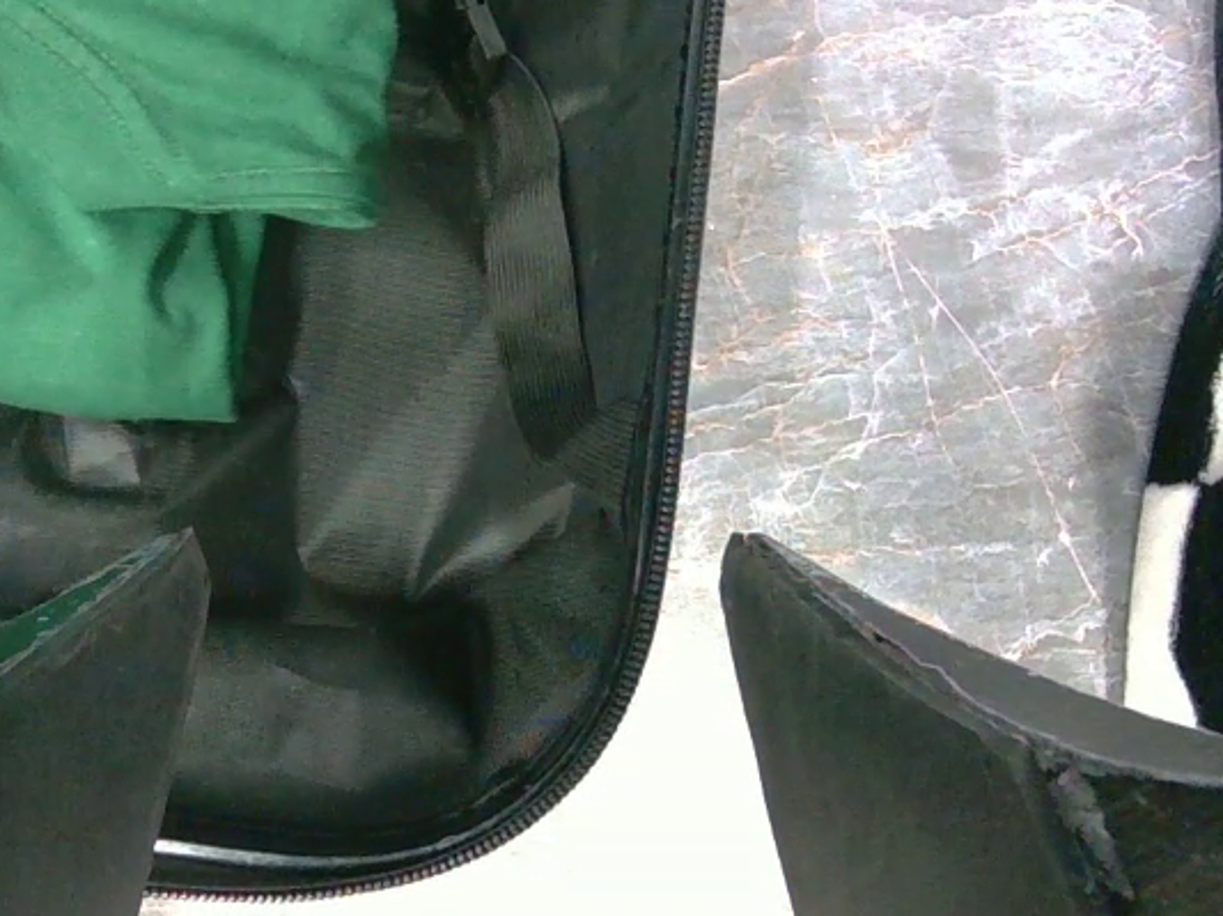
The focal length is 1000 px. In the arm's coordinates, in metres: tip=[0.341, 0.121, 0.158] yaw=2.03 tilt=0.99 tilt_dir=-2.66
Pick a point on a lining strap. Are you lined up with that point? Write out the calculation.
Lining strap: pixel (535, 276)
Where the gripper would land if lowered straight down: (479, 547)
Offset right in the image ≈ 0.015 m
Offset up in the image ≈ 0.069 m
Image right, in the arm's axes = (cos(yaw), sin(yaw)) = (cos(2.03), sin(2.03)) = (-0.443, 0.896)
Image up, in the arm's axes = (-sin(yaw), cos(yaw)) = (-0.896, -0.443)
Move = offset right · image right + offset up · image up = 0.015 · (-0.443, 0.896) + 0.069 · (-0.896, -0.443) = (-0.068, -0.017) m
Target = tip + move = (0.341, 0.121) + (-0.068, -0.017) = (0.273, 0.104) m
Distance to move = √((-0.068)² + (-0.017)²) = 0.070 m
Lined up (within 0.02 m)? 0.070 ≥ 0.02, so no
